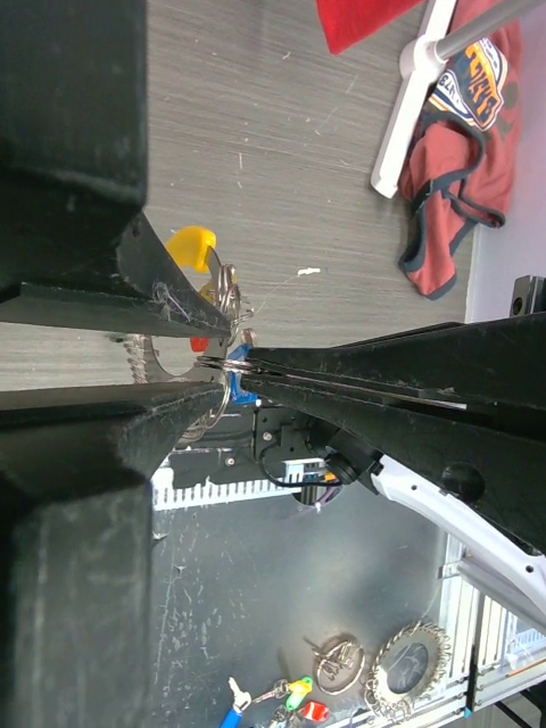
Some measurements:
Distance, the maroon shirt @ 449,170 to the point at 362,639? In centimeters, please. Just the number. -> 67.3
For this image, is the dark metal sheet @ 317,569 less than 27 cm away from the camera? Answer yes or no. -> no
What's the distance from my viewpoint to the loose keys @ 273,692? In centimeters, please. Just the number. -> 60.5
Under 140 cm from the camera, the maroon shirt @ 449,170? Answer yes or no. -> yes
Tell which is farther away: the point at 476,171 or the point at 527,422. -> point at 476,171
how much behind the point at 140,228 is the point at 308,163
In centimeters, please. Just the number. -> 46.1
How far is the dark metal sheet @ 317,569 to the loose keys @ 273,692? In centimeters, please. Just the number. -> 17.7
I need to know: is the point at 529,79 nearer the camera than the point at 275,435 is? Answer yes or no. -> no
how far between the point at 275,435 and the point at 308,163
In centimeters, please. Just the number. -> 33.4
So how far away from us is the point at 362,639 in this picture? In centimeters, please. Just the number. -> 66.5
